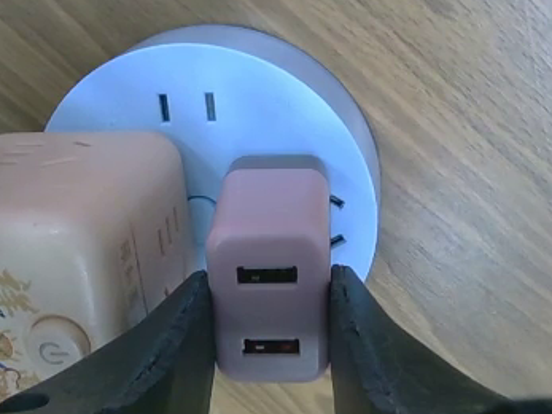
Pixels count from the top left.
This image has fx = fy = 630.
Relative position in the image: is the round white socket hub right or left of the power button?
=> right
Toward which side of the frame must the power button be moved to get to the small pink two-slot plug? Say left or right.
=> right
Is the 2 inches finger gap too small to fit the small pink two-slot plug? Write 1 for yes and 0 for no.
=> 0
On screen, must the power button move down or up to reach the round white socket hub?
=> up
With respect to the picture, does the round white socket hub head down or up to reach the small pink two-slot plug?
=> down
